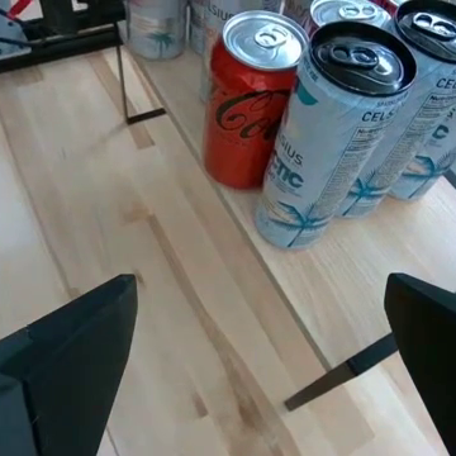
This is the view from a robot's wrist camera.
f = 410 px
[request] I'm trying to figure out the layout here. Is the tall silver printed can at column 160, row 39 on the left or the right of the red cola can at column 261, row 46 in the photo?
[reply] left
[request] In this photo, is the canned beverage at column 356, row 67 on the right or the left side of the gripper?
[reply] right
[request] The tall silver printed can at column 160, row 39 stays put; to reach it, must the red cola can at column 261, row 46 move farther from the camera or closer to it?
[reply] farther
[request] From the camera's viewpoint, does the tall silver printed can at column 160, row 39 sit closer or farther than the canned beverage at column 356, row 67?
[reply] farther
